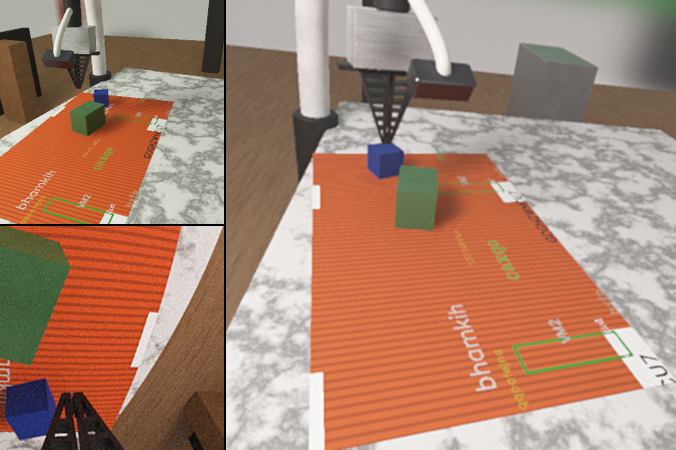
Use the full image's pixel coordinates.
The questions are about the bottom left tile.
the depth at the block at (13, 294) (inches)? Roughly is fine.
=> That's 5 inches.
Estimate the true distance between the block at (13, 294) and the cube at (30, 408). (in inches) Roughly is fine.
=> Estimated: 5 inches.
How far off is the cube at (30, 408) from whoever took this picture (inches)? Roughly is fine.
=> The camera is 9 inches from the cube at (30, 408).
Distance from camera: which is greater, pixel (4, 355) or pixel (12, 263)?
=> That would be pixel (4, 355).
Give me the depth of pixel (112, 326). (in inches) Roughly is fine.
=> The depth is 10 inches.
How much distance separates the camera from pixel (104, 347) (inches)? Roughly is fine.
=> 10 inches.
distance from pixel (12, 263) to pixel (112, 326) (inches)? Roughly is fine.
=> Just about 5 inches.
